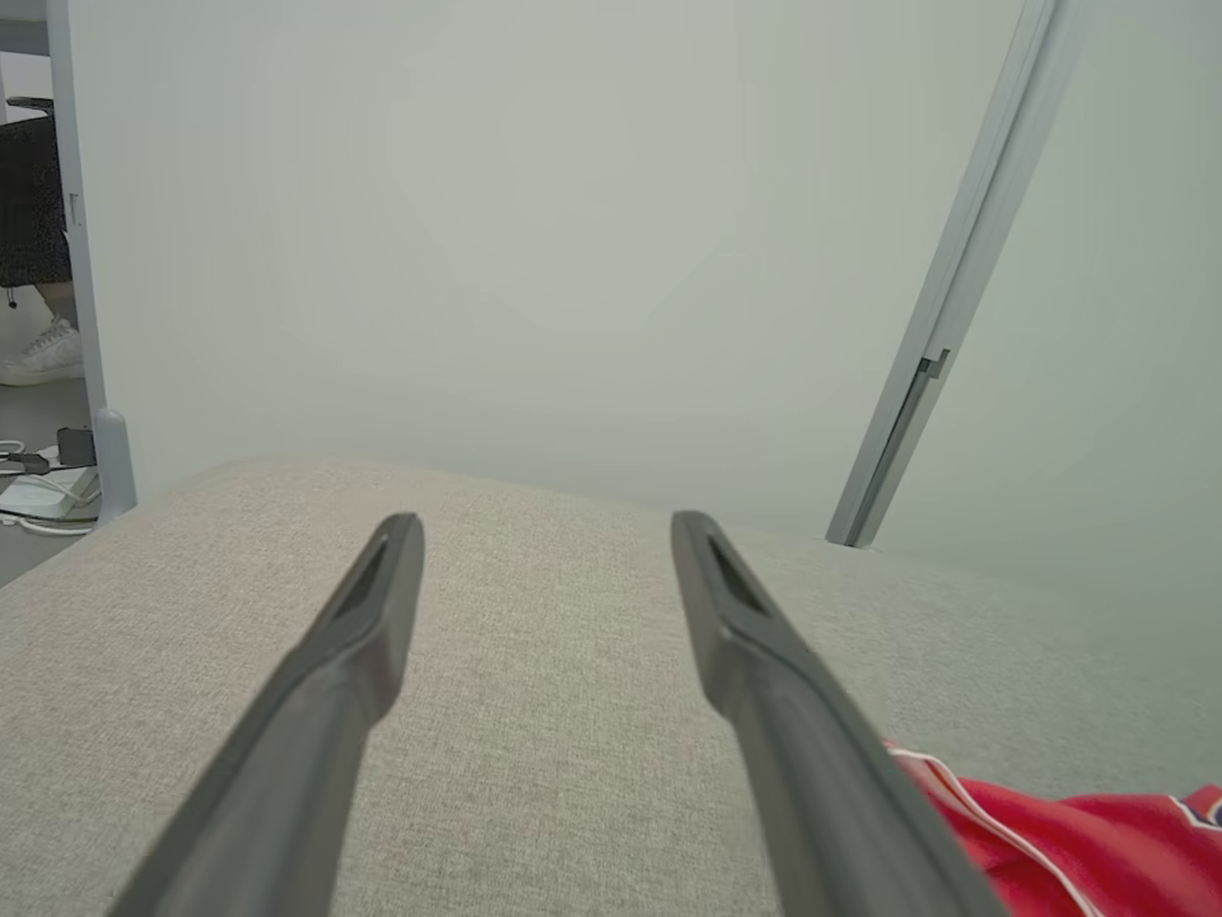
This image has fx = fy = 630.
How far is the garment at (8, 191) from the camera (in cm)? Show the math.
Actual size ≈ 34.3 cm
Endpoints: (1, 125), (19, 286)
Apparent size = √((19 − 1)² + (286 − 125)²) = 162 px
Depth = focal length × actual size ÷ apparent size = 630 × 34.3 ÷ 162 = 133.4 cm
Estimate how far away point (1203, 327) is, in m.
0.61
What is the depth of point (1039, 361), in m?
0.66
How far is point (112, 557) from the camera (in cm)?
34.9
